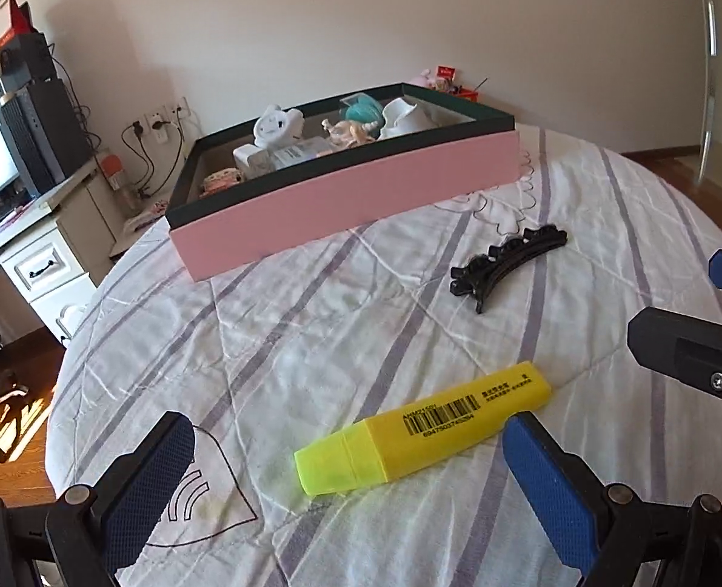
What's the distance between pixel <137, 427> and pixel <628, 464>? Answer in inches. No need to be exact.
=> ~9 inches
Let me check the distance from pixel <53, 207> to pixel <137, 62>. Answer in inches. No need to be exact.
=> ~26 inches
what depth is pixel <137, 62> at
Answer in inches. No need to be exact.
=> ~39 inches
Who is nearer to the camera, pixel <137, 427> or pixel <476, 144>?
=> pixel <137, 427>
Relative to the camera, is pixel <53, 207> nearer than pixel <200, 352>? (yes/no)
=> no
please estimate depth for pixel <90, 412>
Answer in inches. No need to be exact.
=> ~7 inches
distance camera pixel <628, 464>
Answer in inches. No need to be exact.
=> ~4 inches
How much is the distance from pixel <90, 412> to pixel <476, 144>? Answer in inches. No need to be exact.
=> ~13 inches
